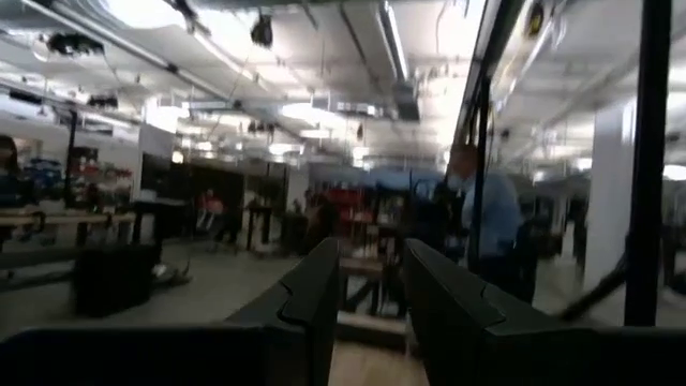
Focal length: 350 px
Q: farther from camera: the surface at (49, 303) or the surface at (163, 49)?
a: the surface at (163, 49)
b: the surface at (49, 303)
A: a
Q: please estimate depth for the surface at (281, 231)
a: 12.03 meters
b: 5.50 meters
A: b
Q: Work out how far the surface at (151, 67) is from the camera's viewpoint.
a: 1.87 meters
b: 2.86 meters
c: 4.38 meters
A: c
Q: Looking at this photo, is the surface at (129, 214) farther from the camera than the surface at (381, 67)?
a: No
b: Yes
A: a
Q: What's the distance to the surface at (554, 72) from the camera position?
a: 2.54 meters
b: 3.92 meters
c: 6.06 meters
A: b
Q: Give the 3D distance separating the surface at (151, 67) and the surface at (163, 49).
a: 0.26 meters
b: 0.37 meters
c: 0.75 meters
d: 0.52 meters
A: d
